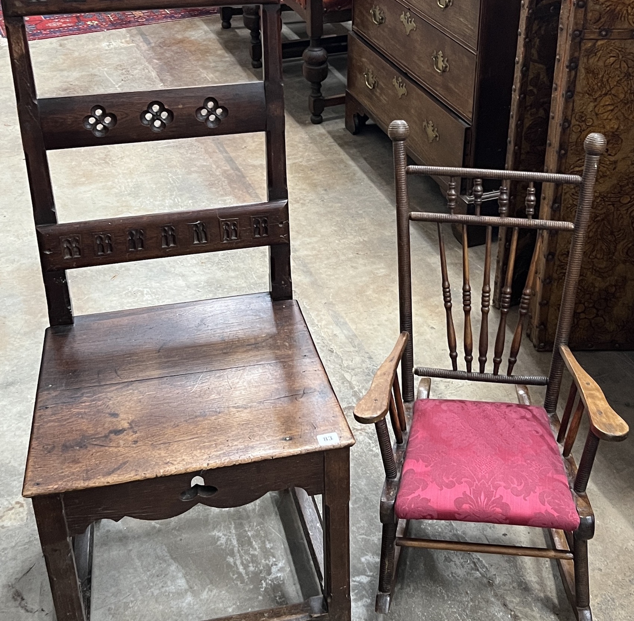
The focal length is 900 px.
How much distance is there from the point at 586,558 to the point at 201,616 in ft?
2.90

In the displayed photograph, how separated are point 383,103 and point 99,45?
2.40 m

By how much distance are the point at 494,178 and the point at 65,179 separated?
2.53 metres

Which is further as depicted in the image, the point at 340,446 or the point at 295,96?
the point at 295,96

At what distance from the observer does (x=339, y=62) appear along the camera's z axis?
5280 mm

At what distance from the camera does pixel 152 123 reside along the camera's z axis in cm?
192

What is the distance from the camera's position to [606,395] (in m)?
2.80

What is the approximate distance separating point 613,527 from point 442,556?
455 mm

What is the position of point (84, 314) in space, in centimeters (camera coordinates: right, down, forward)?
(-71, 1, 278)

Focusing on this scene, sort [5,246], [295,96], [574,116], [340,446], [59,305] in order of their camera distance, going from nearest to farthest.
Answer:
[340,446]
[59,305]
[574,116]
[5,246]
[295,96]

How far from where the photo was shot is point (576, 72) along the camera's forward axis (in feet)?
8.23

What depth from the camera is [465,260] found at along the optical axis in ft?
7.28

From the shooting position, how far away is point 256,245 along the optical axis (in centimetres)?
202

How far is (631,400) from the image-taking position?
2727 millimetres

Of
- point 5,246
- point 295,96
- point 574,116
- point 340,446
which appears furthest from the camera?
point 295,96

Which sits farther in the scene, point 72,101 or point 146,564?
point 146,564

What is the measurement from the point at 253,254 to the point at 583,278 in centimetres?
130

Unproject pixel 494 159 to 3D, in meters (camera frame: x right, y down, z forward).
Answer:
(0.67, -0.57, 3.37)

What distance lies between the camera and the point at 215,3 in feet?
5.95

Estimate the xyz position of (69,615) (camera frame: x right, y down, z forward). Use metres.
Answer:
(-0.48, 0.60, 1.78)

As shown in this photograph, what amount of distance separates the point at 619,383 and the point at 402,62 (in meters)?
1.63

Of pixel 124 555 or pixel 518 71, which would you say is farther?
pixel 518 71

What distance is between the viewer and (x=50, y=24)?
595 cm
